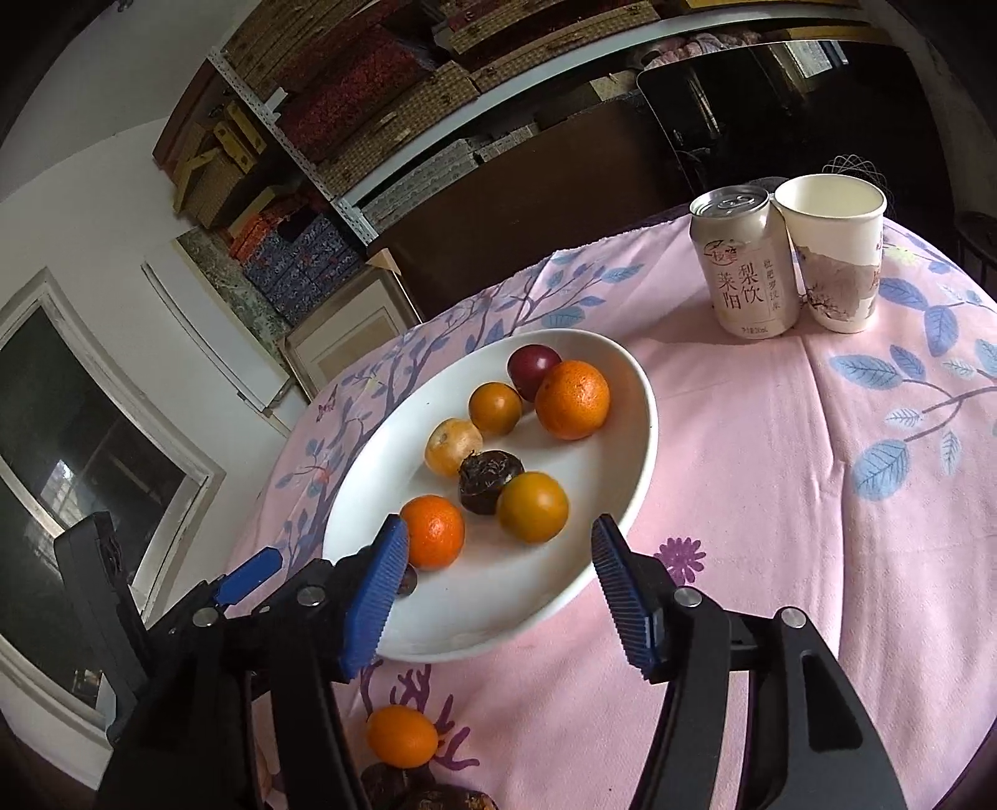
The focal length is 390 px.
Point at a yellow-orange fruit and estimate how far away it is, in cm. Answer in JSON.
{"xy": [533, 506], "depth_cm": 19.0}
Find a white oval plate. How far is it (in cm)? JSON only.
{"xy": [617, 386], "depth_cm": 22.3}
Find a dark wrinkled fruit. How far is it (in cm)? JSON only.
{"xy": [490, 472], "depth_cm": 22.5}
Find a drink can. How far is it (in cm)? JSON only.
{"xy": [742, 262], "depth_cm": 17.4}
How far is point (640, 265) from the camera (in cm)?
34.2
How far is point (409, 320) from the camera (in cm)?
114.6
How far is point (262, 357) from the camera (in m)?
1.328
